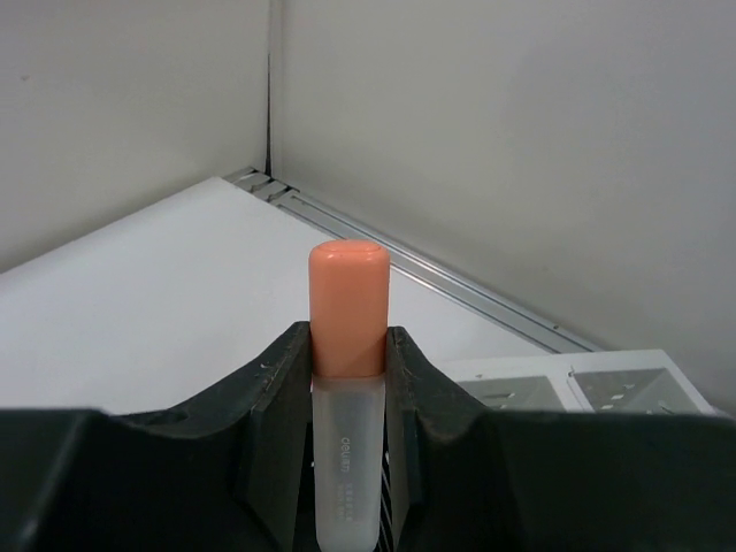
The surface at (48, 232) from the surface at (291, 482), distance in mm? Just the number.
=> 429
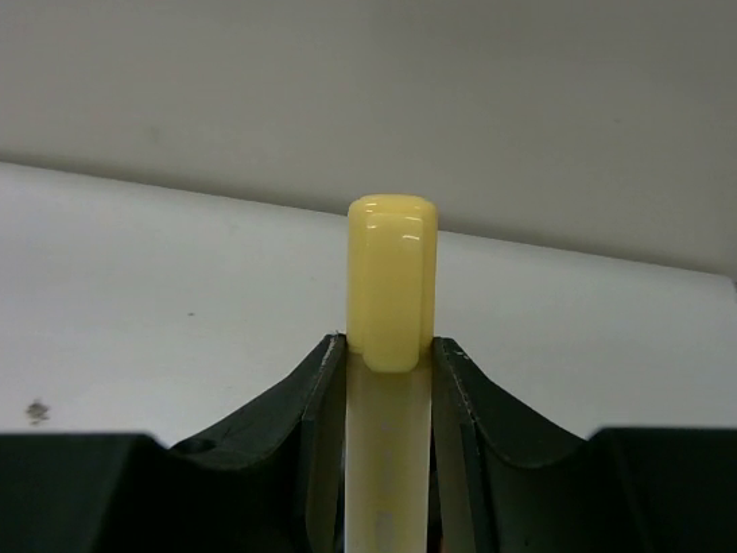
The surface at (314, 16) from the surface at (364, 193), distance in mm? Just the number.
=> 181
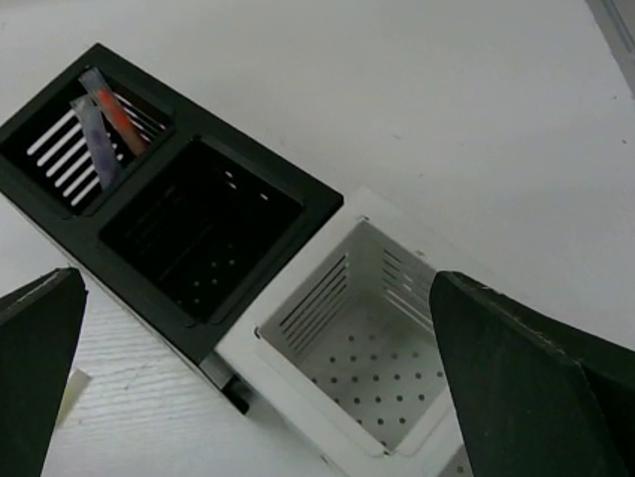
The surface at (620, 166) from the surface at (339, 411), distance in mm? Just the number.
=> 303
